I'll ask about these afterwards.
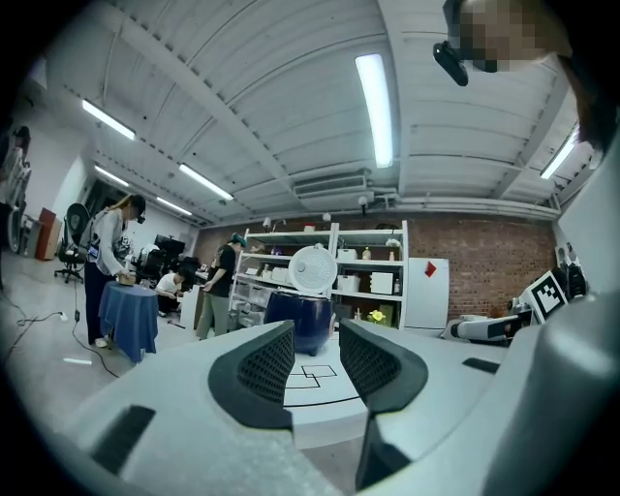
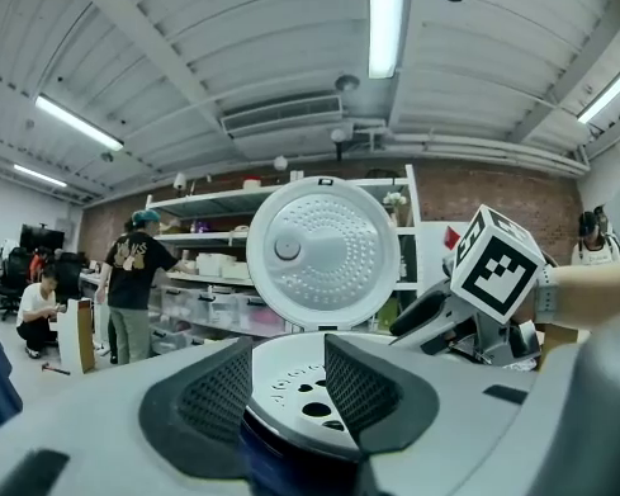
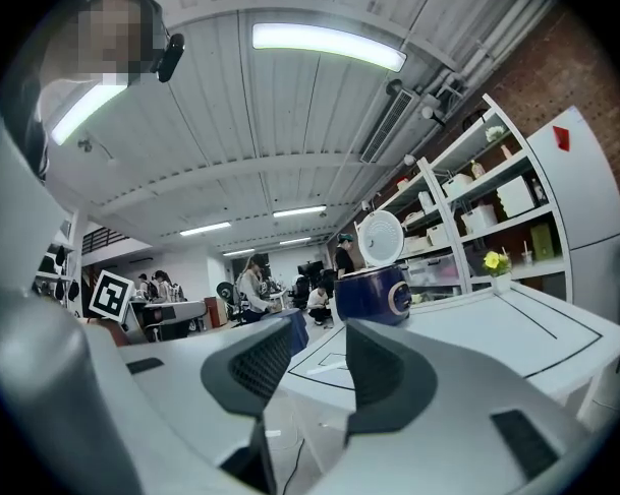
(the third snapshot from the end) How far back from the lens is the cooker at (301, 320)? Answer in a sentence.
Its depth is about 1.5ft.

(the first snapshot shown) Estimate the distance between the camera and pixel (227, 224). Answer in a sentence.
That's 14.5ft.

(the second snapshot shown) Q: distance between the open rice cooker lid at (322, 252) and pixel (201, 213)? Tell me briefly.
Somewhere around 7.9ft.

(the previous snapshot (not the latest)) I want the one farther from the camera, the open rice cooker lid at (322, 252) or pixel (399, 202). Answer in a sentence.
Pixel (399, 202) lies farther out.

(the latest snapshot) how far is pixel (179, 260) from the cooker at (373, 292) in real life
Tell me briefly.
Straight line: 19.6ft.

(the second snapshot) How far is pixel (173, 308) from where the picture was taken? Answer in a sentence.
The depth is 5.0ft.

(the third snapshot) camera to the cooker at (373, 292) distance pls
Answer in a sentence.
I'd estimate 1.5ft.

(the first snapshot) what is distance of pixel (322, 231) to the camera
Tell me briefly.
Looks like 7.5ft.

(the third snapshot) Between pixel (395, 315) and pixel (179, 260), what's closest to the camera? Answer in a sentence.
Pixel (395, 315) is in front.

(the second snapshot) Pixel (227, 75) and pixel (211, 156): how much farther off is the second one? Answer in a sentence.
I'd say 4.2ft.

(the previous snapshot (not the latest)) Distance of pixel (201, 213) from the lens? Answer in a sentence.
It's 7.3ft away.

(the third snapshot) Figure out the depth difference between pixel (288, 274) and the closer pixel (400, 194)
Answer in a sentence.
That's about 12.1ft.

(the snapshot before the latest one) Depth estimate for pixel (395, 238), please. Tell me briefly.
About 1.1ft from the camera.

